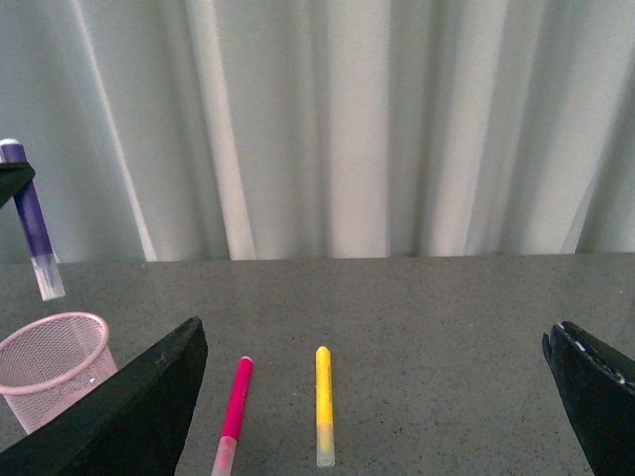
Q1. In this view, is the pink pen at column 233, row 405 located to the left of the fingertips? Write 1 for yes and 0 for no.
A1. 1

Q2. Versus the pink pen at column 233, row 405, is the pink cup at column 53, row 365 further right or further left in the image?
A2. left

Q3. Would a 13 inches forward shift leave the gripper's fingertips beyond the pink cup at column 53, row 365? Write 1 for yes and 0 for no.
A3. 1

